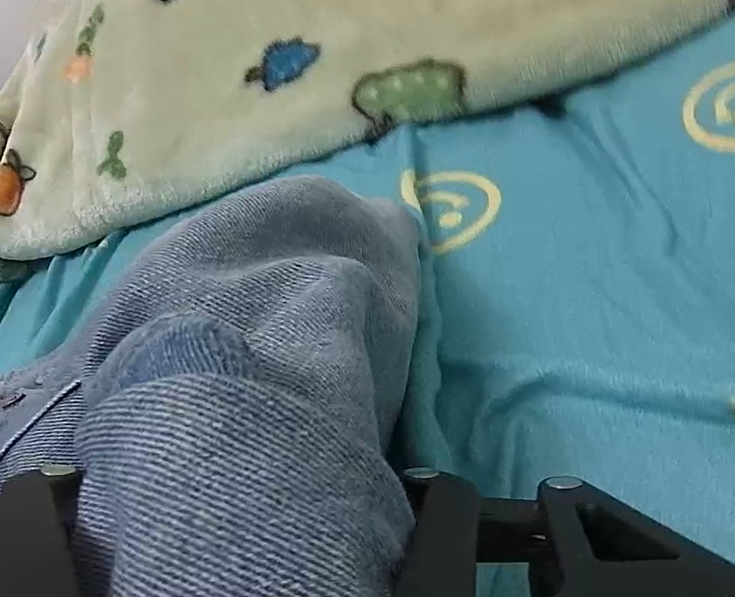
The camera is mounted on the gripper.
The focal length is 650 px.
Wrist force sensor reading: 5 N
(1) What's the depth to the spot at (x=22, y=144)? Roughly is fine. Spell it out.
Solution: Twenty-one inches.
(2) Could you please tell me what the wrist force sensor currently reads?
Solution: The wrist force sensor reads 5 N.
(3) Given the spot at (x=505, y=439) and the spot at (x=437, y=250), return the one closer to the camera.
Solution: The spot at (x=505, y=439).
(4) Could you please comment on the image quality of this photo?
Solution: The photo is reasonably clear and evenly lit, though a little soft in its fine detail.
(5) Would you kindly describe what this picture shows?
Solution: A black gripper is at a bunched-up piece of blue denim lying on a teal cloth with yellow swirl designs, with a pale fuzzy blanket printed with small colourful pictures behind it.
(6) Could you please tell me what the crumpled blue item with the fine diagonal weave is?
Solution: It appears to be a folded or bunched-up piece of denim clothing.
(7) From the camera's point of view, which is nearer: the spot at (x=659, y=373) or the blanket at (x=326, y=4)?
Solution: The spot at (x=659, y=373).
